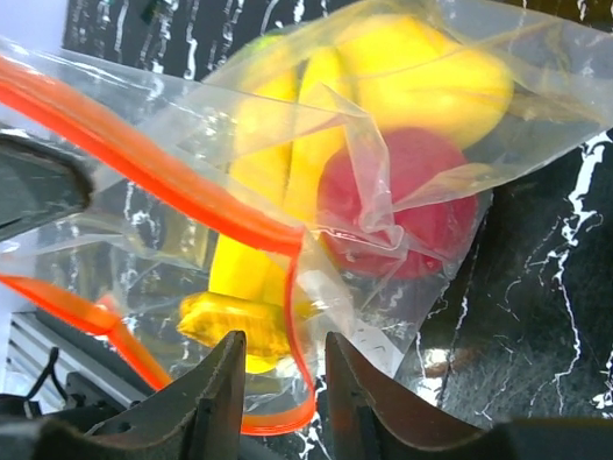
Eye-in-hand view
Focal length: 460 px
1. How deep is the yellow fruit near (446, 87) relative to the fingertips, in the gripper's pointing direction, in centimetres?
13.1 cm
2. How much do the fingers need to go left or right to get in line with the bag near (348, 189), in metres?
0.027 m right
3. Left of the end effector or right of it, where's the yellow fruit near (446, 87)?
right
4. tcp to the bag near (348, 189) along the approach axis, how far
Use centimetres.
7.7 cm
